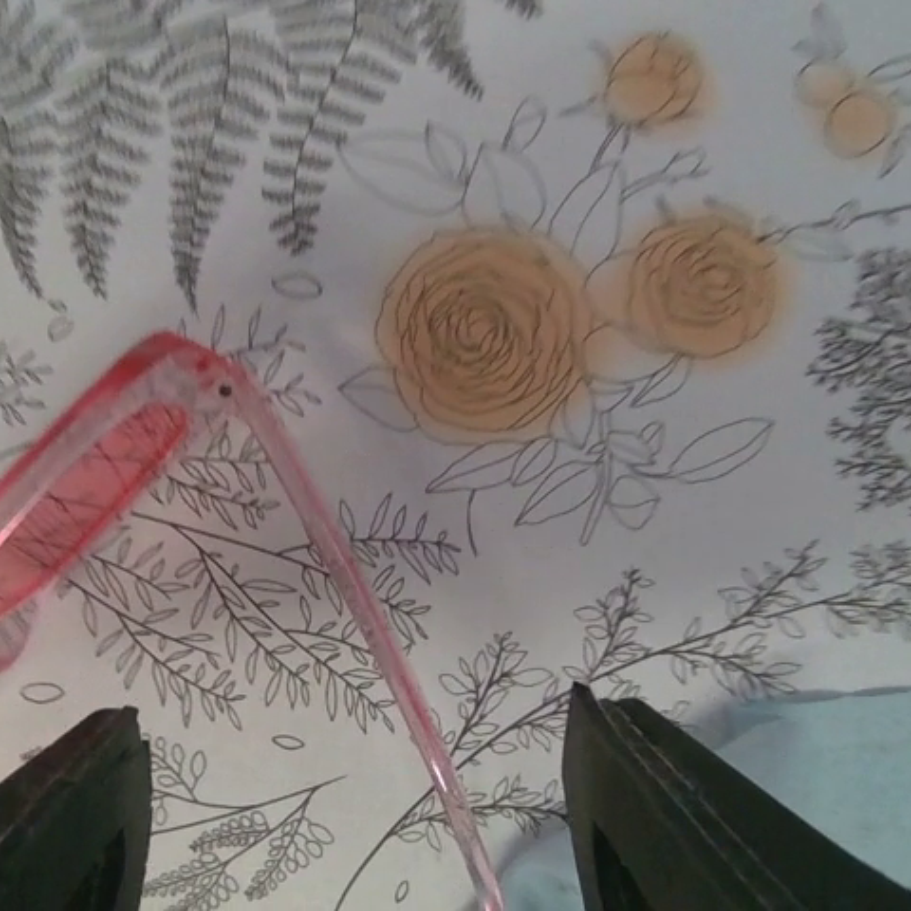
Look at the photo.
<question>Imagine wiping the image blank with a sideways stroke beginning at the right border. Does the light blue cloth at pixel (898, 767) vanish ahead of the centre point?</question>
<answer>Yes</answer>
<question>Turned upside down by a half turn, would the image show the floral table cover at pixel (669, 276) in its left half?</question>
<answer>Yes</answer>
